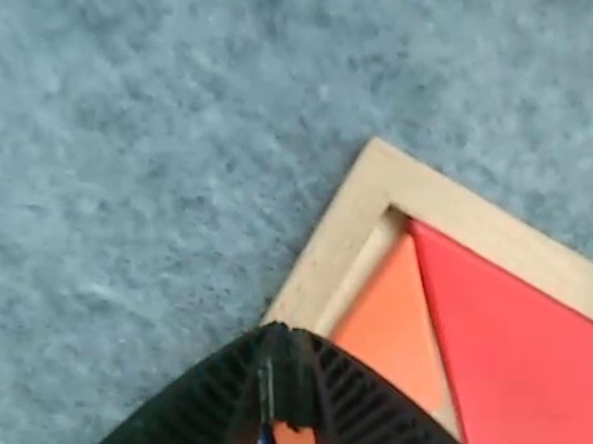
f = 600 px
distance camera the spot at pixel <313, 183>
Answer in centimetres. A rough figure will do.
Answer:
about 12 centimeters
Could you check if the spot at pixel <140, 184> is closer to the camera than 20 centimeters? (yes/no)
Answer:
yes
Please tell me the depth of the spot at pixel <538, 299> as seen from the camera. Answer in centimetres. A rough figure will do.
Answer:
about 12 centimeters
